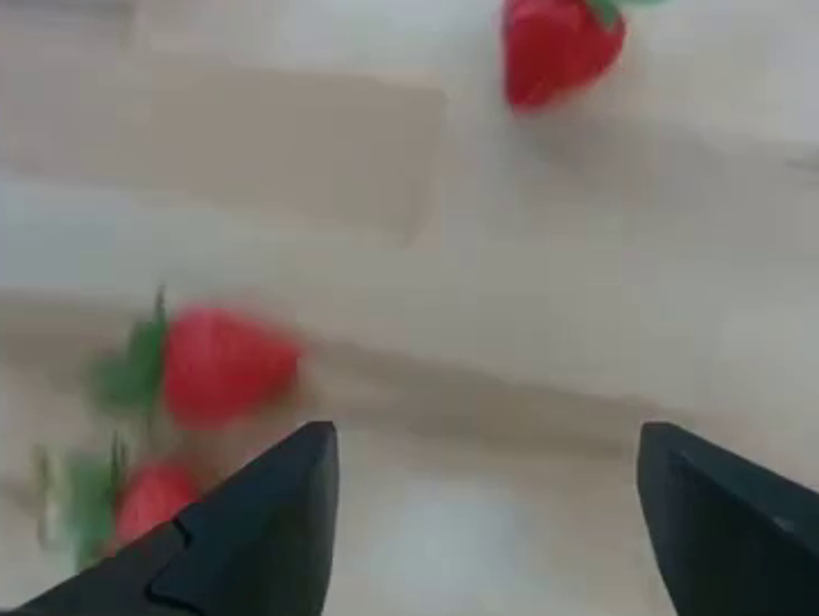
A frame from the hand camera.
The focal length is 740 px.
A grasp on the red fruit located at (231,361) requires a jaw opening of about 0.034 m.
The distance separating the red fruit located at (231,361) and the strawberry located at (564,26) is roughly 0.116 m.
